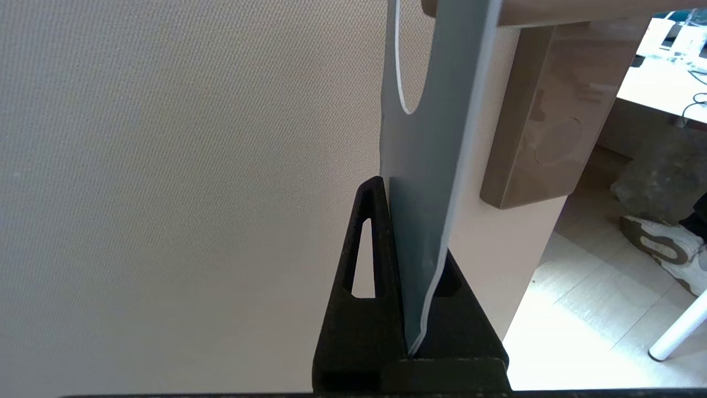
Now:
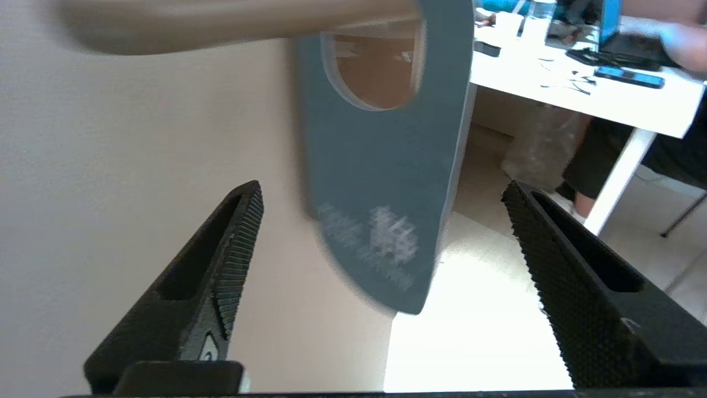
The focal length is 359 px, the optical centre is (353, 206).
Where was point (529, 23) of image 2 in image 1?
[686, 30]
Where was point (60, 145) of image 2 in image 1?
[329, 118]
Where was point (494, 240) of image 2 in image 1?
[596, 267]
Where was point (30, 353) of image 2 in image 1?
[248, 298]
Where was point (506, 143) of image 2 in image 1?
[621, 165]
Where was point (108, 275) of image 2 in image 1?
[320, 240]
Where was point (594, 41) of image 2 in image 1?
out of view
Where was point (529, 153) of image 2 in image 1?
[651, 177]
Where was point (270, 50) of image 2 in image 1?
[508, 45]
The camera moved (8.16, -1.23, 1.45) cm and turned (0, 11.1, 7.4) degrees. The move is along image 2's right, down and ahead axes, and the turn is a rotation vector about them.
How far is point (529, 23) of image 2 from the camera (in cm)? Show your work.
Match in image 1: (686, 30)
Lens distortion: small
Without the rotation = (686, 30) rotated by (0, -11.1, -7.4) degrees = (555, 22)
Shift in x = 555 - 529 = 26 px
Pixels from centre = 555 - 353 = 202 px
Depth = (focal length * move right - pixels from centre * move ahead) / shift = (359 * 8.16 - 202 * 1.45) / 26 = (2929.44 - 292.9) / 26 = 2636.54 / 26 = 101.4 cm
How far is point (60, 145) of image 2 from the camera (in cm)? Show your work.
Match in image 1: (329, 118)
Lens distortion: small
Without the rotation = (329, 118) rotated by (0, -11.1, -7.4) degrees = (246, 123)
Shift in x = 246 - 60 = 186 px
Pixels from centre = 246 - 353 = -107 px
Depth = (focal length * move right - pixels from centre * move ahead) / shift = (359 * 8.16 - (-107) * 1.45) / 186 = (2929.44 - (-155.15)) / 186 = 3084.59 / 186 = 16.6 cm
